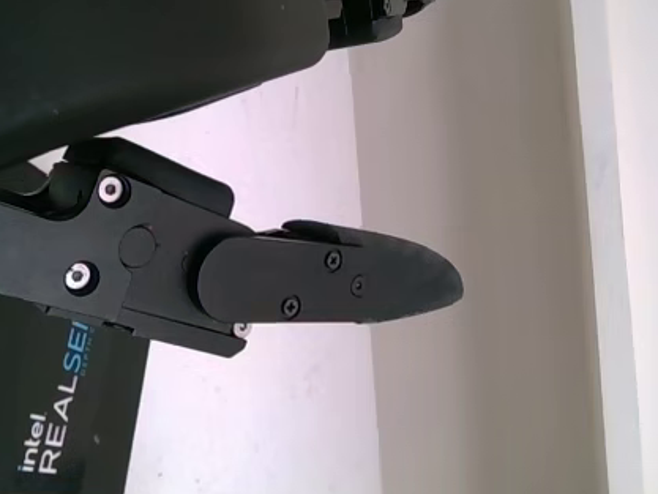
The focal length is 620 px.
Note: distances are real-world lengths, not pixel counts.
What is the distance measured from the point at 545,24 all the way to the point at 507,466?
381mm

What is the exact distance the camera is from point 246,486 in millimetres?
398

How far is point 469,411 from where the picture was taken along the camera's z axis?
1.928 ft

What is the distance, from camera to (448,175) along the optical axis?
555 mm

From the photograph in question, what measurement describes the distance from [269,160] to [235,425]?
17.5 cm

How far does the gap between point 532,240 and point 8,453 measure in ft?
1.490

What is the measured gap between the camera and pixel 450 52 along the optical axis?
0.535 meters

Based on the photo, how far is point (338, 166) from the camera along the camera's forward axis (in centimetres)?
55.1

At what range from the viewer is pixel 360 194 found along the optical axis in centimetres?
60.0

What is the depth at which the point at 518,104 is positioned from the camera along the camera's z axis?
0.517 metres

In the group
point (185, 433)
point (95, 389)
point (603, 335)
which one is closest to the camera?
point (95, 389)

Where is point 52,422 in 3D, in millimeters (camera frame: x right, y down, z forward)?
(-78, 49, 172)

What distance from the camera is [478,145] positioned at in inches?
21.21

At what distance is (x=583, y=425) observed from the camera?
54.0 cm

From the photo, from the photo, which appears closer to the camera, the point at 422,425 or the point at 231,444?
the point at 231,444

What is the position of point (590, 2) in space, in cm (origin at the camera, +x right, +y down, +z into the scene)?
(19.6, -18.4, 46.5)

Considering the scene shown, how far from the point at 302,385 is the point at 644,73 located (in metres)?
0.373

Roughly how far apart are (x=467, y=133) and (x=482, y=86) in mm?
42

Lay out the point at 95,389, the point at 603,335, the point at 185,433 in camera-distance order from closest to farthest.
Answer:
1. the point at 95,389
2. the point at 185,433
3. the point at 603,335

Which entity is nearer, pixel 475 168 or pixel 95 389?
pixel 95 389

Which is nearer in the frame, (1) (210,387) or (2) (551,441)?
(1) (210,387)

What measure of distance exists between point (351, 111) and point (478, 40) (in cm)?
13.1

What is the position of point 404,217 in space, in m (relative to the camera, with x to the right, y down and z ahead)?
(0.069, -0.029, 0.583)
